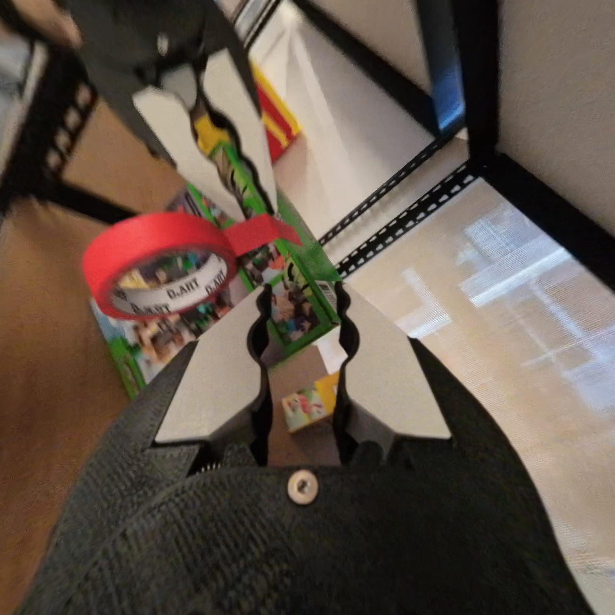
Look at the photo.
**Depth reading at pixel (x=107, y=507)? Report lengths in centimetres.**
5.1 cm

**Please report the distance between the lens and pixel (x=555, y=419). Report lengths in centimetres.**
44.5 cm

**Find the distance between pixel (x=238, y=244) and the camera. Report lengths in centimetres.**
19.7 cm

